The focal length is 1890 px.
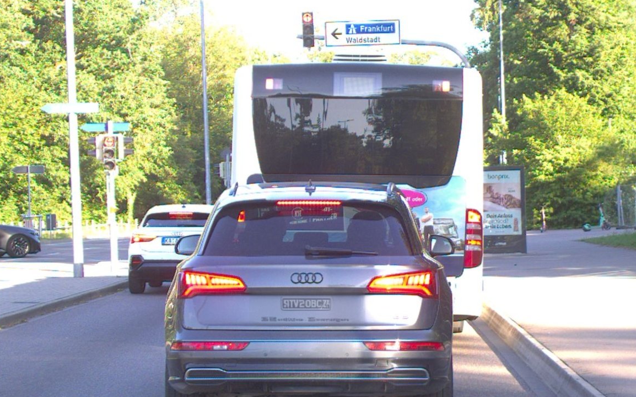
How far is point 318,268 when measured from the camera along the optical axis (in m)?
11.6

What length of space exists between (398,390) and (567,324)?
9053mm

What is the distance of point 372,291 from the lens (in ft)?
38.2

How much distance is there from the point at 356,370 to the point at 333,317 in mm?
365

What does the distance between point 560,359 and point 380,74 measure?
3747mm

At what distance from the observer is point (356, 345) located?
37.9 feet

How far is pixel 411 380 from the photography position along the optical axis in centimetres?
1158

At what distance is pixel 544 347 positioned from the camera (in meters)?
18.0

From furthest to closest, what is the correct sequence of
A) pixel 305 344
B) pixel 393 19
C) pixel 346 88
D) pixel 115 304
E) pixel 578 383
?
pixel 393 19
pixel 115 304
pixel 346 88
pixel 578 383
pixel 305 344

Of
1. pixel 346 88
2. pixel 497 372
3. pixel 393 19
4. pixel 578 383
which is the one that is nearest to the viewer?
pixel 578 383

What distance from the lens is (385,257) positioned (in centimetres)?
1176

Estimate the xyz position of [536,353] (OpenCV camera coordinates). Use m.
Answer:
(2.13, 1.50, 18.38)

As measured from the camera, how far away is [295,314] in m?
11.7

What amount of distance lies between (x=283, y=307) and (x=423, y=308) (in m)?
0.87

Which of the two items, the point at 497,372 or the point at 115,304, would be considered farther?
the point at 115,304

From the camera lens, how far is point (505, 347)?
19429 mm

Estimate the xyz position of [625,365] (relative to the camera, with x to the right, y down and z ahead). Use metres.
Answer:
(2.50, 1.35, 15.23)

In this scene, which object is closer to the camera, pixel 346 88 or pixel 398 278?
pixel 398 278

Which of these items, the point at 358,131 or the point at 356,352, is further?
the point at 358,131

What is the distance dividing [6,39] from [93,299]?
46907 millimetres

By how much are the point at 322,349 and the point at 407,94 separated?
7458 millimetres

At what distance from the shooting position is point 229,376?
11580 millimetres

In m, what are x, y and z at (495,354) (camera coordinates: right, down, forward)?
(1.76, 1.54, 18.67)
